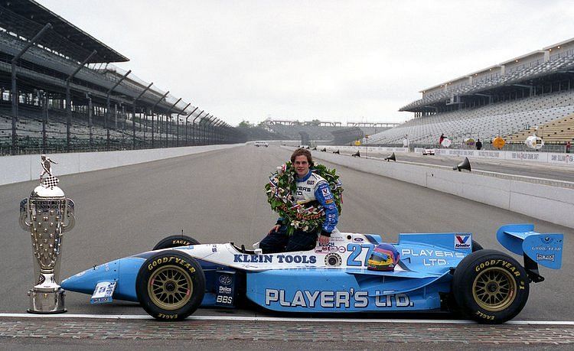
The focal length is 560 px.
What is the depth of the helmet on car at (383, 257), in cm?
554.3
